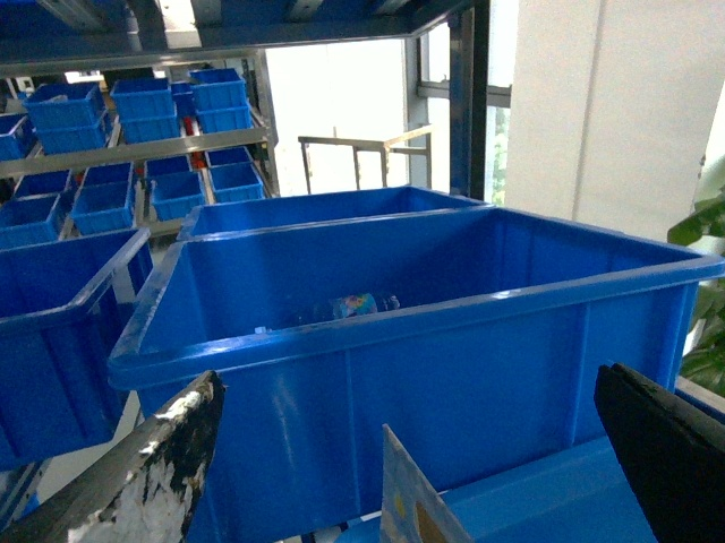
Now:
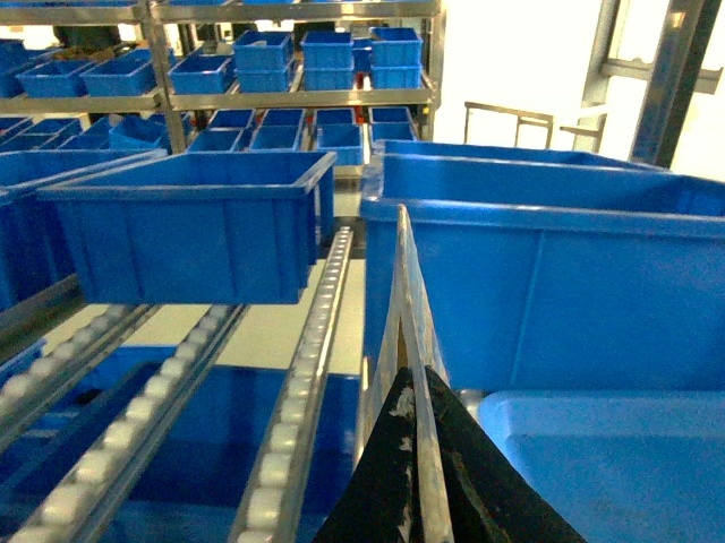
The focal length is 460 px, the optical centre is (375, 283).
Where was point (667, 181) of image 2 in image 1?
[482, 215]
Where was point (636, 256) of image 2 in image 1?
[452, 347]
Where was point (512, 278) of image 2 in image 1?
[326, 404]
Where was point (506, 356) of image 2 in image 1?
[344, 484]
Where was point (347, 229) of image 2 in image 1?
hidden
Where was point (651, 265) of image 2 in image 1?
[470, 351]
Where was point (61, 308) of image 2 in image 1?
out of view
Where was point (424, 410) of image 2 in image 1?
on the gripper
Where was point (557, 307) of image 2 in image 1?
[385, 418]
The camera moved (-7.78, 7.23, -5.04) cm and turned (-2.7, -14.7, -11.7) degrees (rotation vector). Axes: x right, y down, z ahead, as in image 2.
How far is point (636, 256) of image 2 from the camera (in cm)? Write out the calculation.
Same point in image 1: (452, 347)
Lens distortion: small
With the camera's turn undone = (452, 347) rotated by (2.7, 14.7, 11.7) degrees = (566, 357)
Disparity in y = 357 − 256 = 101 px
Pixels from centre = 357 − 283 = 74 px
Depth = (focal length × move down − pixels from centre × move ahead) ÷ disparity = (460 × 7.23 − 74 × (-5.04)) ÷ 101 = (3325.8 − (-372.96)) ÷ 101 = 3698.76 ÷ 101 = 36.6 cm
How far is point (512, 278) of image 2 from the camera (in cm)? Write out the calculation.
Same point in image 1: (326, 404)
Lens distortion: small
With the camera's turn undone = (326, 404) rotated by (2.7, 14.7, 11.7) degrees = (423, 381)
Disparity in y = 381 − 278 = 103 px
Pixels from centre = 381 − 283 = 98 px
Depth = (focal length × move down − pixels from centre × move ahead) ÷ disparity = (460 × 7.23 − 98 × (-5.04)) ÷ 103 = (3325.8 − (-493.92)) ÷ 103 = 3819.72 ÷ 103 = 37.1 cm
